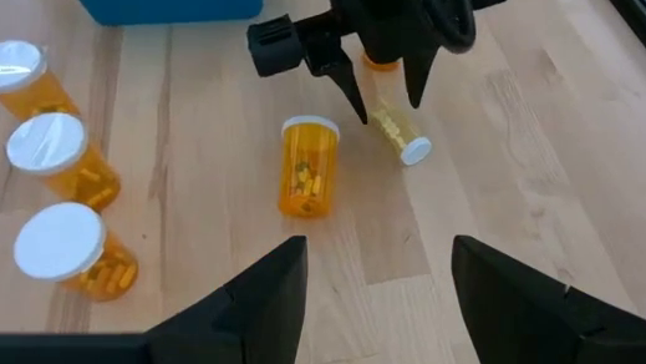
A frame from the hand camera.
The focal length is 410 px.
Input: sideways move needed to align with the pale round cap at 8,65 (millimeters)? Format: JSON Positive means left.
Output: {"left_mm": 244}
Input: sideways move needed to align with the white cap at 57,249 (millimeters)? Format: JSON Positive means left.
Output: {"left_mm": 165}
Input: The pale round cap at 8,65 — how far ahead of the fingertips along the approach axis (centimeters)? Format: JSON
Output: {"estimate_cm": 19.4}
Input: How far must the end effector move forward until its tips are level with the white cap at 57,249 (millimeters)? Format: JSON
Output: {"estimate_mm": 96}
